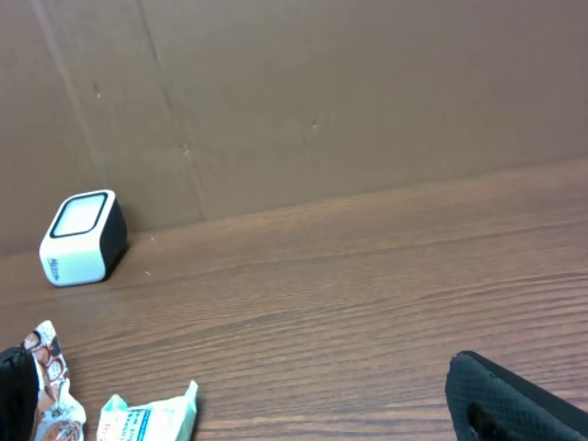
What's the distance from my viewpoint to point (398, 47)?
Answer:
21.2 in
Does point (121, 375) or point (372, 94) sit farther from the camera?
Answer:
point (372, 94)
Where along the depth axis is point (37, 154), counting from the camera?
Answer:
23.6 in
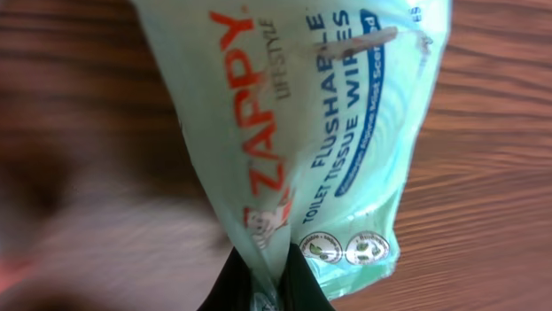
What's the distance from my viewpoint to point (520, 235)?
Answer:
6.3 in
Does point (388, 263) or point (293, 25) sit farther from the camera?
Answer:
point (388, 263)
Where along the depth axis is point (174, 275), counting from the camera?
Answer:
4.5 in
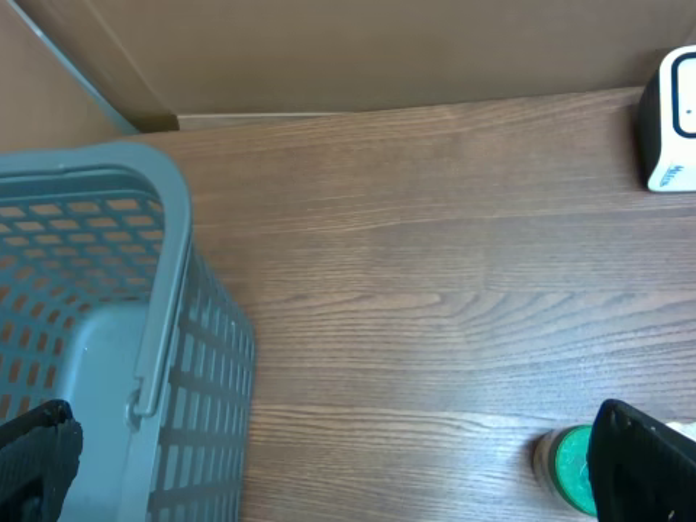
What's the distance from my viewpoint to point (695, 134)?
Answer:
18.7 in
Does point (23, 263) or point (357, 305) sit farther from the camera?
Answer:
point (357, 305)
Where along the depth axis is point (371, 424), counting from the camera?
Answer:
18.9 in
